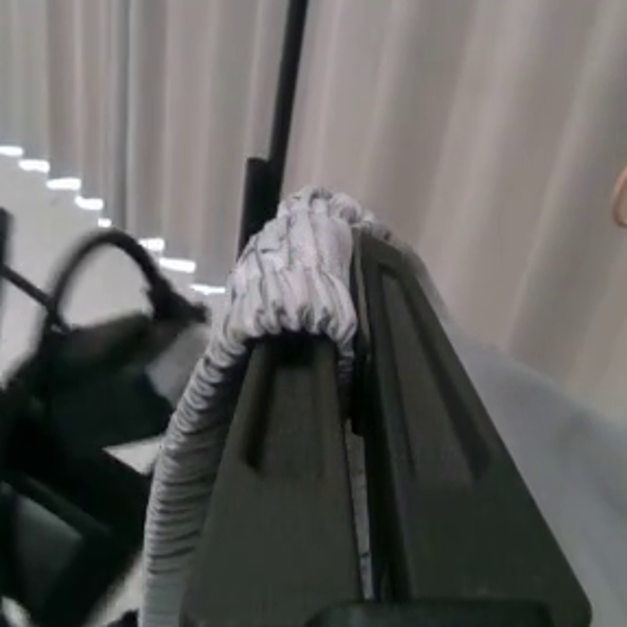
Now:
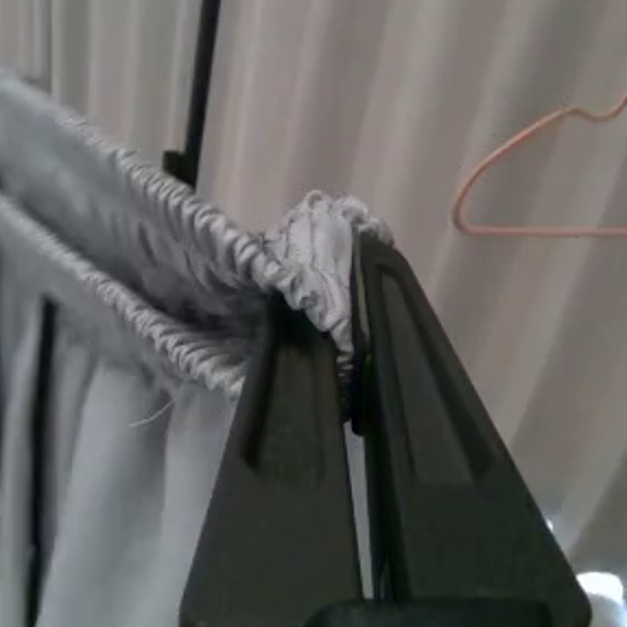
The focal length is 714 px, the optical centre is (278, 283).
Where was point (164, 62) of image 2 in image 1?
[240, 81]
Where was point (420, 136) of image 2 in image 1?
[509, 148]
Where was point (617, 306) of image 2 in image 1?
out of view
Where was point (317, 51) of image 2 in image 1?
[398, 64]
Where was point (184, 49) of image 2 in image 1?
[261, 67]
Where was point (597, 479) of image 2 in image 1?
out of view
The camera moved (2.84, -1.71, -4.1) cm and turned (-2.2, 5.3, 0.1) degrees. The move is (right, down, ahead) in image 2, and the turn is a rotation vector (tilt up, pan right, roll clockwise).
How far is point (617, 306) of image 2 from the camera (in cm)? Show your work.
Same point in image 1: out of view, so can't triangulate
Estimated depth: about 118.9 cm
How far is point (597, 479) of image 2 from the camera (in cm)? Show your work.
Same point in image 1: out of view, so can't triangulate
Estimated depth: about 127.0 cm
